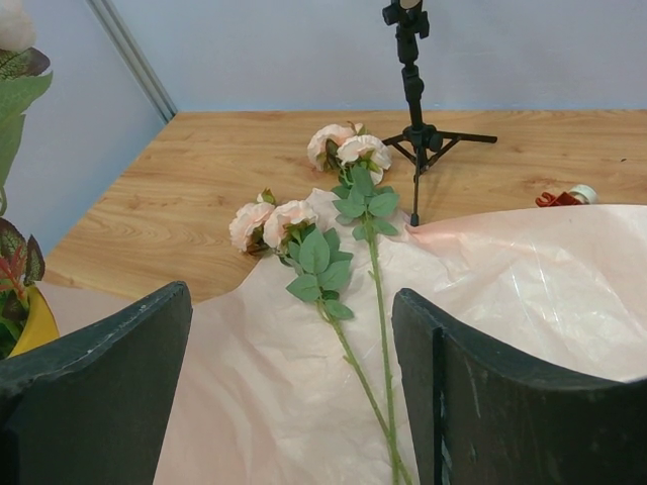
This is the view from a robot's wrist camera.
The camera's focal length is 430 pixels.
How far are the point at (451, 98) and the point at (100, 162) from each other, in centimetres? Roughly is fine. 69 centimetres
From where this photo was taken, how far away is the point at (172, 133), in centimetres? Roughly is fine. 90 centimetres
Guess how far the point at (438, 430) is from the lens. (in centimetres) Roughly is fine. 10 centimetres
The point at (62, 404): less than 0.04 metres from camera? no
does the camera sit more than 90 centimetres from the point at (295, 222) no
